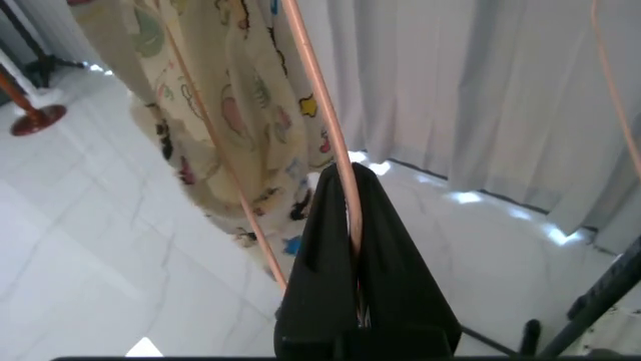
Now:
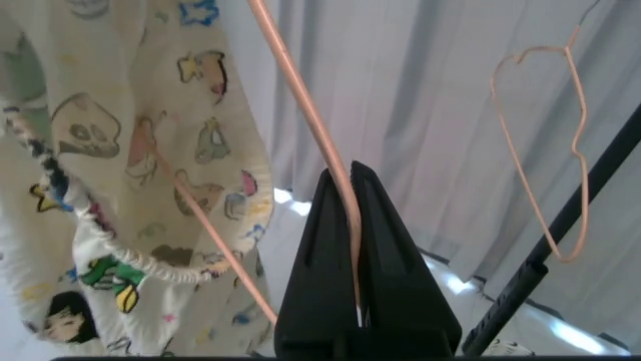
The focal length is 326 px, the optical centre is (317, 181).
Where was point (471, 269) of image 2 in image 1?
[577, 220]
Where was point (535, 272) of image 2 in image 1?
out of view
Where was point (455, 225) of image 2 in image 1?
[553, 173]
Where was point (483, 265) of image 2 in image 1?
[592, 215]
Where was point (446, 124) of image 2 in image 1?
[534, 61]
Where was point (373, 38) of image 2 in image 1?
out of view
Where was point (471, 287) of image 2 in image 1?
[579, 237]
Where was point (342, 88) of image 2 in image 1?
[404, 40]
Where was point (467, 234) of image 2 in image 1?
[569, 182]
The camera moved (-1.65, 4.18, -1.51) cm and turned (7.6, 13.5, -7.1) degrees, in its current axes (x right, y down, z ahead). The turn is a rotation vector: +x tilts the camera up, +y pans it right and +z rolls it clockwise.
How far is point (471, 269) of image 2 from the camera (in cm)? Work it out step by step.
In image 1: (577, 220)
Lens distortion: small
Corrected for the turn = (577, 220) rotated by (-7.6, -13.5, 7.1) degrees = (467, 281)
Shift in y = 281 − 269 = 12 px
Pixels from centre = 281 − 181 = 100 px
Depth = (focal length × move down − pixels from centre × move ahead) ÷ shift = (326 × 4.18 − 100 × (-1.51)) ÷ 12 = (1362.68 − (-151)) ÷ 12 = 1513.68 ÷ 12 = 126.1 cm
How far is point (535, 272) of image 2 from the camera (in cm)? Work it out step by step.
In image 1: out of view, so can't triangulate
Depth ≈ 48.3 cm
